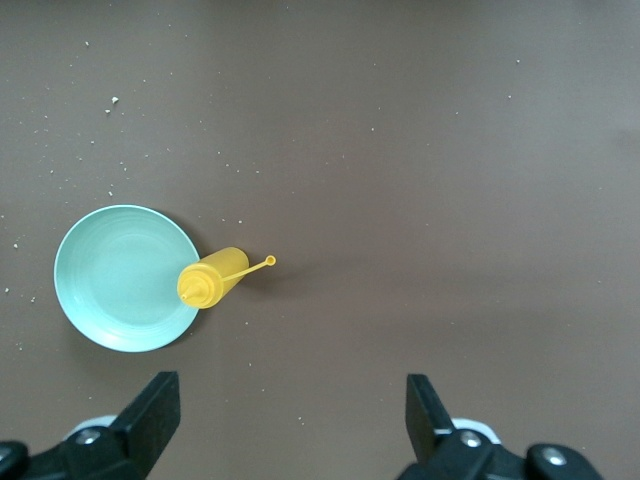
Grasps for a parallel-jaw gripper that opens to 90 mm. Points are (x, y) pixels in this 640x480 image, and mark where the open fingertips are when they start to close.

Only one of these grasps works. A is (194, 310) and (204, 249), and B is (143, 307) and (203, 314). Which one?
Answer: A

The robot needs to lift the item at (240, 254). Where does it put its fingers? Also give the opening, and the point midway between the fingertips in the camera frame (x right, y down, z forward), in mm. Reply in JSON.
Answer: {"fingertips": [[215, 312], [220, 253]], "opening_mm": 65, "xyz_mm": [-111, 44, 411]}

